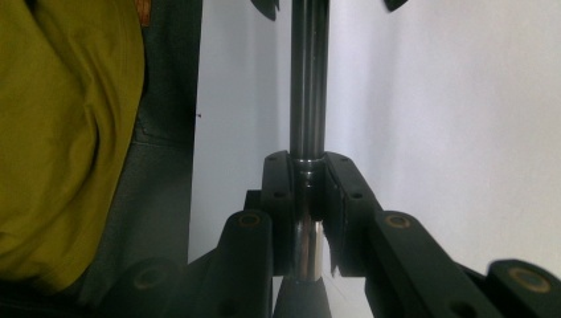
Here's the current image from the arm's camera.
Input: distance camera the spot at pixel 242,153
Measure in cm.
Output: The camera is 17.1 centimetres from the spot at pixel 242,153.
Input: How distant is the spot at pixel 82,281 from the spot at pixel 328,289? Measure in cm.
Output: Roughly 23.0 centimetres.
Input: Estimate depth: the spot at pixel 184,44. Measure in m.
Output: Maybe 0.280 metres.
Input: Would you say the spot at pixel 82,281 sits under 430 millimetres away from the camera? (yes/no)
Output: yes
